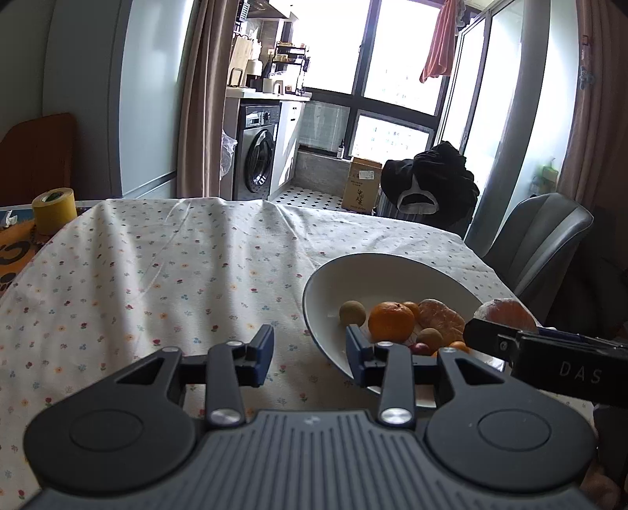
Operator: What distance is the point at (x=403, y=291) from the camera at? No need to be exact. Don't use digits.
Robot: thirteen inches
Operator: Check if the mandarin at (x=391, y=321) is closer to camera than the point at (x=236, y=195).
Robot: yes
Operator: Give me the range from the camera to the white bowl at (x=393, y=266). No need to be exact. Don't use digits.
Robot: thirteen inches
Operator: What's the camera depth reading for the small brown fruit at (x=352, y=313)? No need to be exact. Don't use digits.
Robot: ten inches
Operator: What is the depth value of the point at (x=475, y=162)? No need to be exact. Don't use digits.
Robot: sixty inches
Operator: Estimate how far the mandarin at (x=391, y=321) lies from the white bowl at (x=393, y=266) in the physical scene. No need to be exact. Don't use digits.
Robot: four inches
